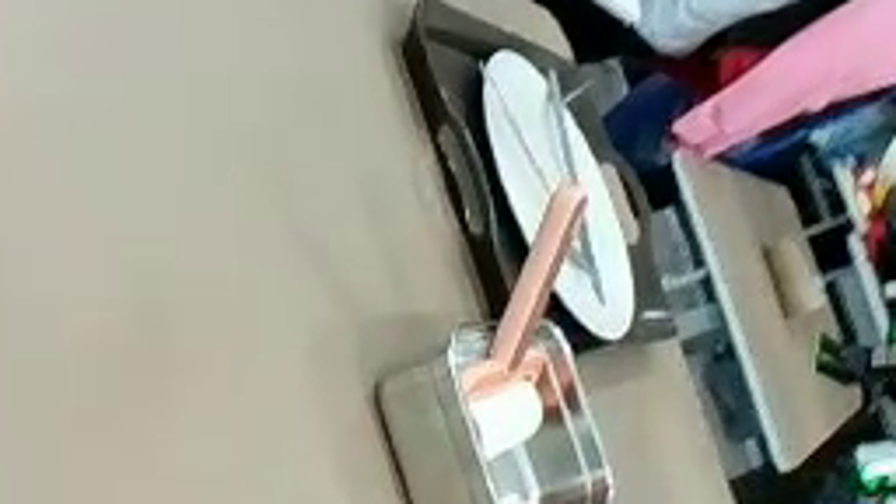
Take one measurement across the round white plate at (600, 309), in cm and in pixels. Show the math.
Actual size ≈ 25.5 cm
Opposite edges: (491, 60), (625, 329)
Size in pixels = √((625 − 491)² + (329 − 60)²) = 301 px
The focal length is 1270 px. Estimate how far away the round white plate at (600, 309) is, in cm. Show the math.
Distance = focal length × actual size ÷ size in pixels = 1270 × 25.5 ÷ 301 = 107.6 cm
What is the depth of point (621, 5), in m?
1.766
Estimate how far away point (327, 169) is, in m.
0.737
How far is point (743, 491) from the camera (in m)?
2.166
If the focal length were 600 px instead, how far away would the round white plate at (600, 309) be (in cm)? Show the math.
Distance = focal length × actual size ÷ size in pixels = 600 × 25.5 ÷ 301 = 50.8 cm
